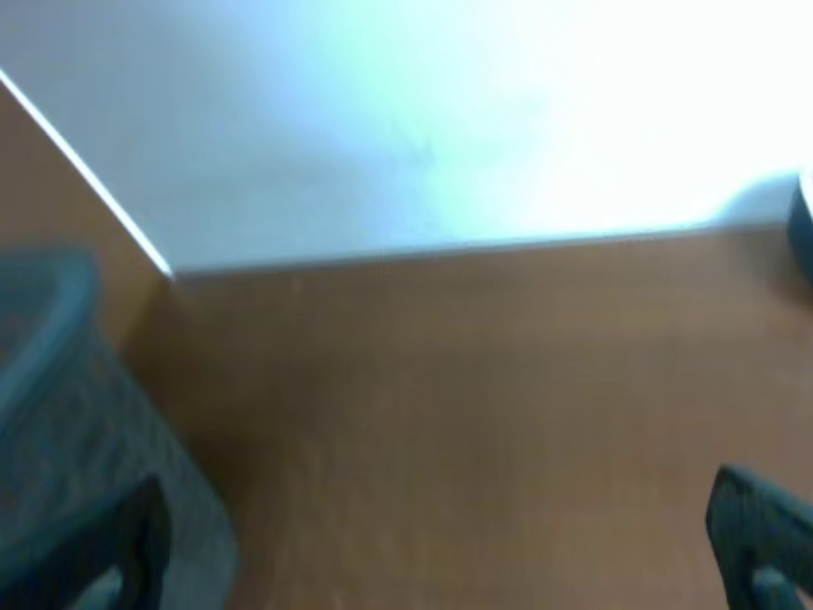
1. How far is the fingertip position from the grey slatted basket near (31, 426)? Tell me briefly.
22.9 centimeters in a straight line.
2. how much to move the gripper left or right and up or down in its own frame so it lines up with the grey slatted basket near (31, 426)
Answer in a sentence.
It's 17.9 centimeters left and 7.9 centimeters down in the gripper's frame.
